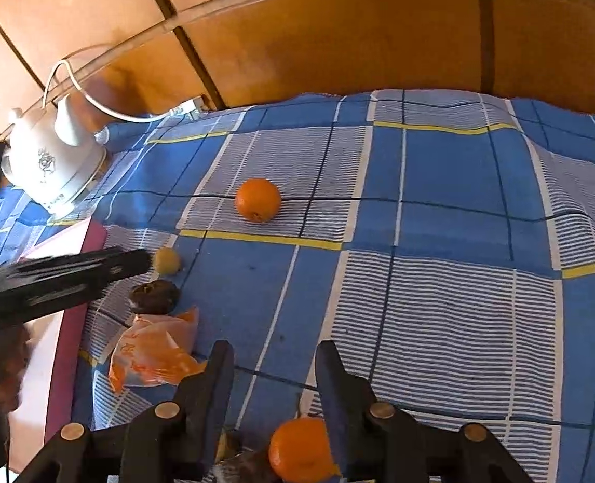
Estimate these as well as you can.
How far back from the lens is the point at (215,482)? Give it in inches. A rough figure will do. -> 6 in or so.
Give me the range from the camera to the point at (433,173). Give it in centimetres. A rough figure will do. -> About 26 cm from the camera.
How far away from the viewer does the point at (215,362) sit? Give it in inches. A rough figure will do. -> It's about 4 in away.
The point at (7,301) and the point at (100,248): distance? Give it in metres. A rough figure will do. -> 0.24 m
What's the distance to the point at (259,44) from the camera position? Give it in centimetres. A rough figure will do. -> Estimated at 36 cm.
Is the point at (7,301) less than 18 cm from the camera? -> Yes.
